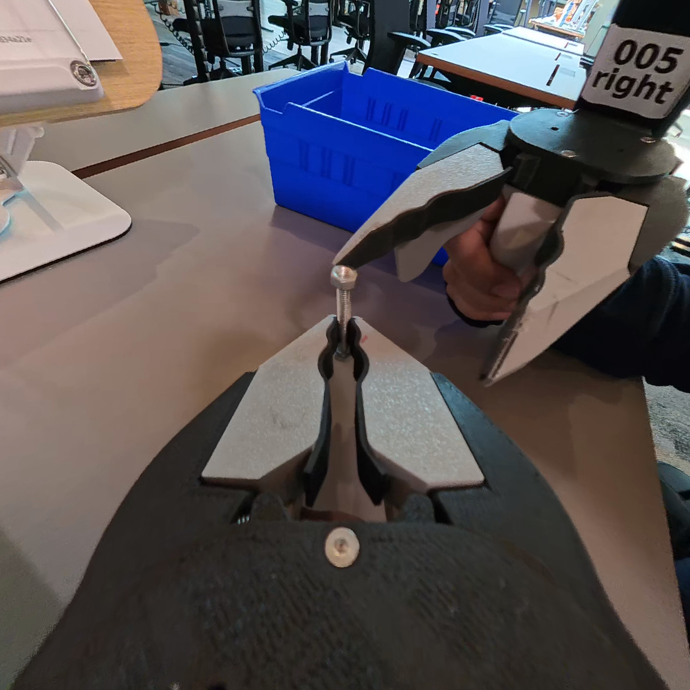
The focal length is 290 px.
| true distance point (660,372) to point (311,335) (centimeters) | 31.2 |
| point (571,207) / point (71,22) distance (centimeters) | 29.5 |
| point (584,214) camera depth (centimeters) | 11.5 |
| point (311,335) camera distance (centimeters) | 11.5 |
